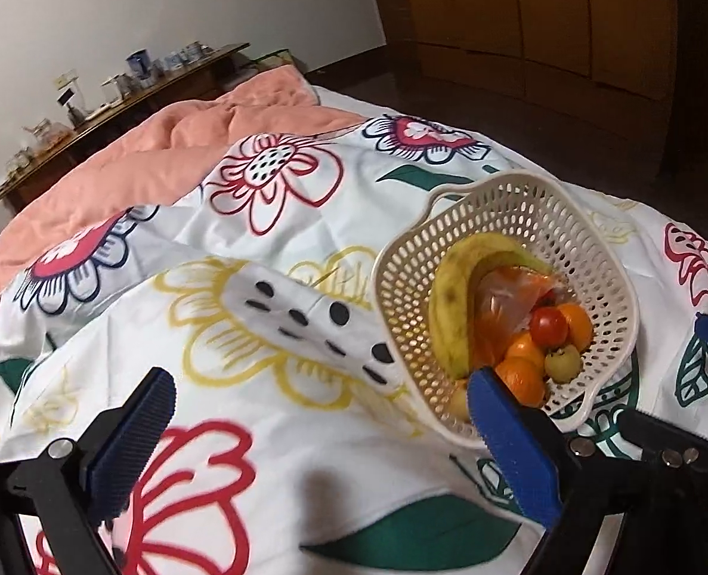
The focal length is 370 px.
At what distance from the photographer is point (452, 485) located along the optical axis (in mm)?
153

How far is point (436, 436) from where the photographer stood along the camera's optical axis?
213 millimetres

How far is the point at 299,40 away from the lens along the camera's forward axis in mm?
2442

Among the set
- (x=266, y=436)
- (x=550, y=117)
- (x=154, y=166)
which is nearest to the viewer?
(x=266, y=436)

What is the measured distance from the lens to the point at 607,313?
227 mm

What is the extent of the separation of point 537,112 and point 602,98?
0.395m

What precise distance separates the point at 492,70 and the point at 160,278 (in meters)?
1.983

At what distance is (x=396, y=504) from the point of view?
0.132m

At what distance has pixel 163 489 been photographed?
147 millimetres

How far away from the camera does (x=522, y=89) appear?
1543 millimetres

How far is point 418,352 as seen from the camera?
241 millimetres

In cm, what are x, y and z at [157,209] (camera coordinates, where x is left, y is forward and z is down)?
(24.3, 40.1, -9.6)

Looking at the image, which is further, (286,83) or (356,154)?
(286,83)

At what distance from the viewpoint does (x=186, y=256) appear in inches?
14.23

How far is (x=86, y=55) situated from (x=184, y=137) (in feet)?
6.297

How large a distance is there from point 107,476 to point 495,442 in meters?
0.098

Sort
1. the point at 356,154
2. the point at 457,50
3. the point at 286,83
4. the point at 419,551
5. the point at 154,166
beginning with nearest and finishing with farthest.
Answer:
the point at 419,551 < the point at 356,154 < the point at 154,166 < the point at 286,83 < the point at 457,50

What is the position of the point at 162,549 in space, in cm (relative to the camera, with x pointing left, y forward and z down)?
(8.9, 12.7, 13.1)

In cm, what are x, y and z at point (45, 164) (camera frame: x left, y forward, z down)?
(181.0, 150.9, -71.3)

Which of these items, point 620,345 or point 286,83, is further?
point 286,83

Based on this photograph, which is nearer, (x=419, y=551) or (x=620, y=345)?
(x=419, y=551)

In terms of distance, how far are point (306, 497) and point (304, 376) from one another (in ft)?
0.253

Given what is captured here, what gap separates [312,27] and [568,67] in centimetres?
210.1
